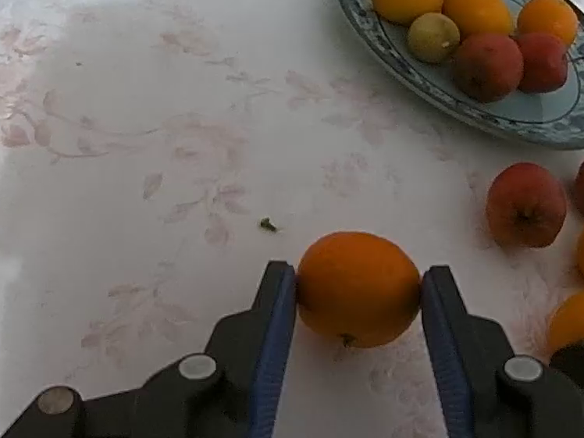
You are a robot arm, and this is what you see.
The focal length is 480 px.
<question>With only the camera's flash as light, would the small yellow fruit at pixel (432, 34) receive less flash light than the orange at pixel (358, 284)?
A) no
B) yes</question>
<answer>B</answer>
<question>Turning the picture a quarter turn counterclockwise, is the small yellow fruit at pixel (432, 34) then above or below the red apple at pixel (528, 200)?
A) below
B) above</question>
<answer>A</answer>
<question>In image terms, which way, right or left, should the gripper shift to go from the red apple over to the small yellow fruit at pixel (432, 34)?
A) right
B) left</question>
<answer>B</answer>
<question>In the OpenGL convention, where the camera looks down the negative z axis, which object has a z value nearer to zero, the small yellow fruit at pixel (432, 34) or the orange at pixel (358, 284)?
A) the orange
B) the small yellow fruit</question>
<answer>A</answer>
